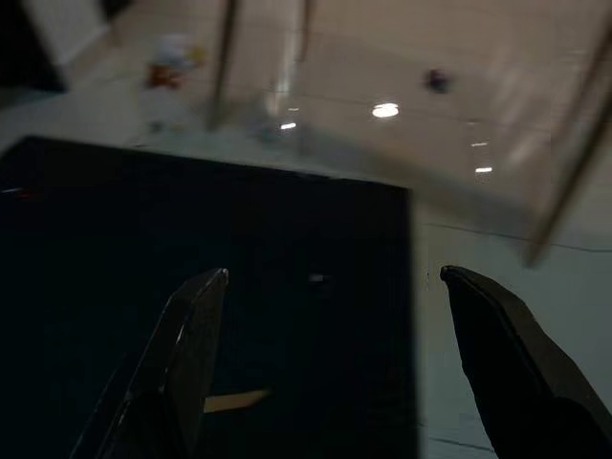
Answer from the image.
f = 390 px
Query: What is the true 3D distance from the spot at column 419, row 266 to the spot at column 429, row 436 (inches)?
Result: Estimated: 14.3 in.
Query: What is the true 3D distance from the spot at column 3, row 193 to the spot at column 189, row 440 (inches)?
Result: Estimated: 48.5 in.
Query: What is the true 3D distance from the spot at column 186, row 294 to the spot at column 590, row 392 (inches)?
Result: Estimated: 3.2 in.
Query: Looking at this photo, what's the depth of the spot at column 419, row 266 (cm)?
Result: I'd estimate 93.0 cm.
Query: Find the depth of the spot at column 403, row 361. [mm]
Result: Close to 803 mm.
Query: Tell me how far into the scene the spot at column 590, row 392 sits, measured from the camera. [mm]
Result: Somewhere near 65 mm.
